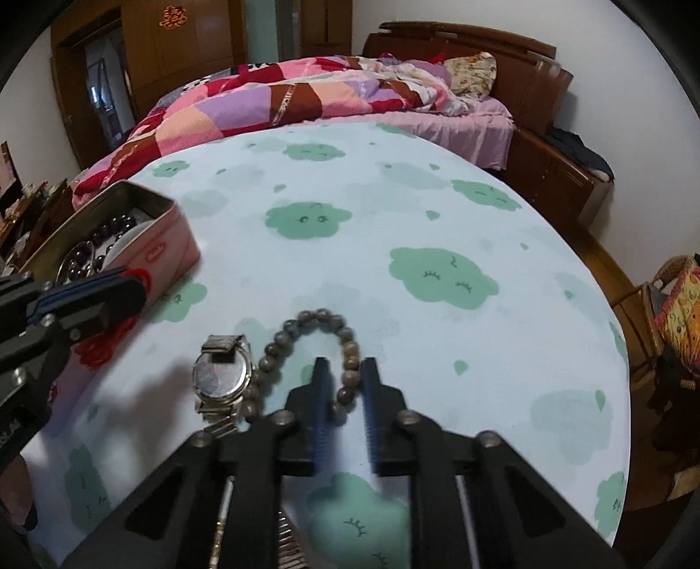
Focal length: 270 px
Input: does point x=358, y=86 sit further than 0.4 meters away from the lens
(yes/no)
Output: Yes.
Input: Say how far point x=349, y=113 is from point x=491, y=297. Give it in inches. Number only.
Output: 36.8
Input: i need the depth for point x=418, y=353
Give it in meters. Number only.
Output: 0.130
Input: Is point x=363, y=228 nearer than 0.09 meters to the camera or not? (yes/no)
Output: No.
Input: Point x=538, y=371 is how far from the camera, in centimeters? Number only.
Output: 11.5
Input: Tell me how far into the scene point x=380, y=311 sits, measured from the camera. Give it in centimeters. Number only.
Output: 14.6
